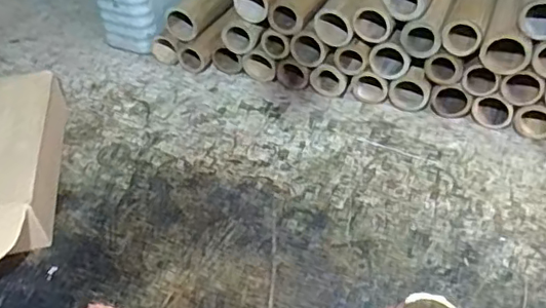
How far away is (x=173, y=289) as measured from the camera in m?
0.631

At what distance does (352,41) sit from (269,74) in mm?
151

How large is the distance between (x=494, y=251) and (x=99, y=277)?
0.440m

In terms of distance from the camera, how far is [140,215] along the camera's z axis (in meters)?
0.711

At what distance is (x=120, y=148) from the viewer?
2.640 feet

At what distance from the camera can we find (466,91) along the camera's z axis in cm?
77.1

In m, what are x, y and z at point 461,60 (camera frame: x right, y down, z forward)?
(0.248, -0.124, 0.740)

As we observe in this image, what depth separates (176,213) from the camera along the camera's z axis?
0.709 meters

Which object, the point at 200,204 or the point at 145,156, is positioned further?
the point at 145,156

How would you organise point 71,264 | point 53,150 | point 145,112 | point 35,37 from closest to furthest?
point 71,264
point 53,150
point 145,112
point 35,37

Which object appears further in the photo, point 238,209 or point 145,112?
point 145,112

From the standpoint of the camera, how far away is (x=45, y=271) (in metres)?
0.664

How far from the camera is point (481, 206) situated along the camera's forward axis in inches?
26.84

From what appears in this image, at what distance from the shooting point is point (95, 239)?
69.3cm

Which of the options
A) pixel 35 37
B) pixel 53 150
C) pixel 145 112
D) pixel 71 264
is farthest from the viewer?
pixel 35 37

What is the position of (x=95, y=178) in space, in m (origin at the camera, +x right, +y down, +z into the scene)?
(-0.233, 0.031, 0.766)

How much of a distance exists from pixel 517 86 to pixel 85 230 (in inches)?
23.31

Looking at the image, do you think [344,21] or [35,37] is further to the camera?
[35,37]

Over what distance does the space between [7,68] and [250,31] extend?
429mm

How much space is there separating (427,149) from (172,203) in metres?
0.342

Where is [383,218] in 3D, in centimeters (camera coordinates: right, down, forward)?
(13.1, 7.6, 67.8)

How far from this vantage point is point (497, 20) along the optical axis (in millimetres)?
721

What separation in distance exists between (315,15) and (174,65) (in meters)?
0.269
